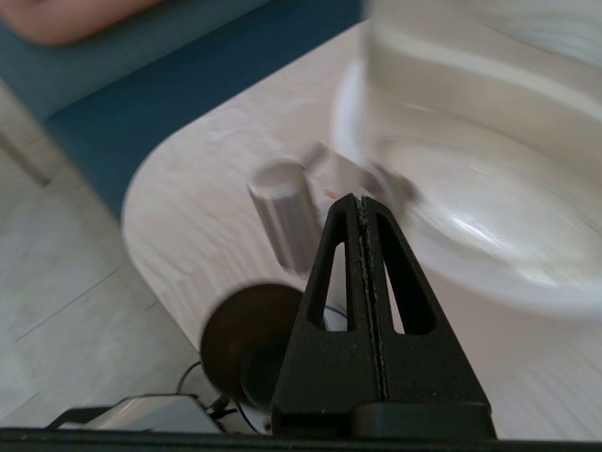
Query: What's the 3D distance the spot at pixel [89, 234] to the spot at pixel [17, 414] (m)? Round it.
Result: I get 0.54 m.
Query: Say the depth of the spot at pixel [36, 280]. Give it in m. Round it.
Result: 1.26 m from the camera.
Query: Let me know the depth of the spot at pixel [480, 321]. Give it in m. Round it.
Result: Close to 0.37 m.
Query: Quick one: depth of the spot at pixel [150, 263] (m)? Round it.
Result: The spot at pixel [150, 263] sits about 0.45 m away.
Query: the spot at pixel [89, 234] or the spot at pixel [49, 112] nearer to camera
Result: The spot at pixel [49, 112] is closer to the camera.
Query: Work out how far the spot at pixel [17, 414] is from the camera's viewpoint. Give it in m. Round it.
Result: It's roughly 1.06 m from the lens.
Query: Where along the depth axis is the spot at pixel [194, 105], counting from the camera (m)? Round it.
Result: Roughly 0.98 m from the viewpoint.
Query: Find the real distance, not the image one, between the spot at pixel [49, 112] and the spot at pixel [150, 263]. Give it in m. Round it.
Result: I'd say 0.76 m.
